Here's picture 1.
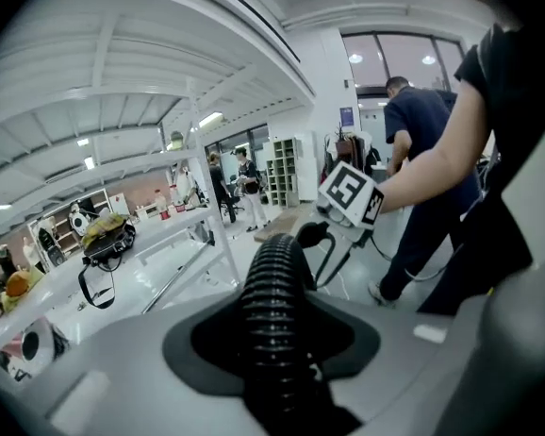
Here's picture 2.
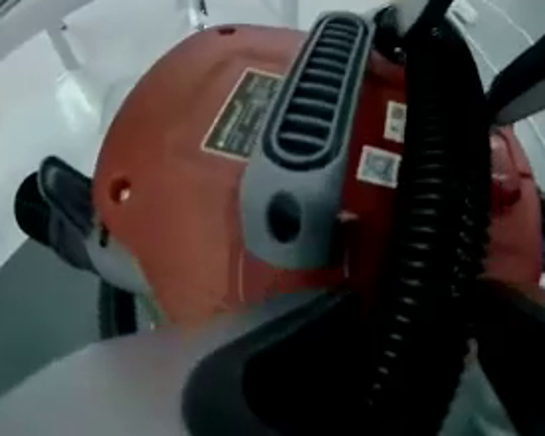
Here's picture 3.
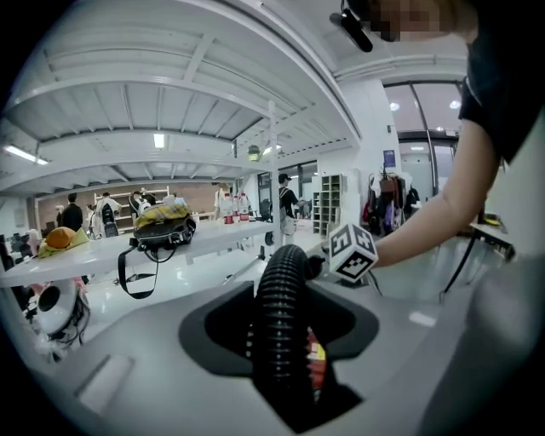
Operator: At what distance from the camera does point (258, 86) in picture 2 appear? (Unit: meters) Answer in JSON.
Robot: {"value_m": 0.16}
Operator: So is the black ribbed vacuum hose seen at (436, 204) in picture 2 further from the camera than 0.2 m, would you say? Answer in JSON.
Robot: {"value": false}
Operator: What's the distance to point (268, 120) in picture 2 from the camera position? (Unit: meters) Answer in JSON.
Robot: {"value_m": 0.11}
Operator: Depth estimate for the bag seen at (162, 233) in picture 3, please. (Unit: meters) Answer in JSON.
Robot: {"value_m": 0.42}
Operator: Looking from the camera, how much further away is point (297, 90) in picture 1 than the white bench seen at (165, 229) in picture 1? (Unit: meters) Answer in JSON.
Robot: {"value_m": 1.40}
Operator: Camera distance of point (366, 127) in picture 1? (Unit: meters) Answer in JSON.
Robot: {"value_m": 2.70}
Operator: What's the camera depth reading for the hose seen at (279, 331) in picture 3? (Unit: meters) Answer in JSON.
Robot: {"value_m": 0.07}
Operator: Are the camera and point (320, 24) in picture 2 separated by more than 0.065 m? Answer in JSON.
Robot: {"value": true}
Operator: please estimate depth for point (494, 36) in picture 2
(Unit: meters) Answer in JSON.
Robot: {"value_m": 0.75}
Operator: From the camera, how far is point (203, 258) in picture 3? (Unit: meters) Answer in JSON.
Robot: {"value_m": 1.15}
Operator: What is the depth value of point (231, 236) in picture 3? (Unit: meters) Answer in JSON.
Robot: {"value_m": 0.68}
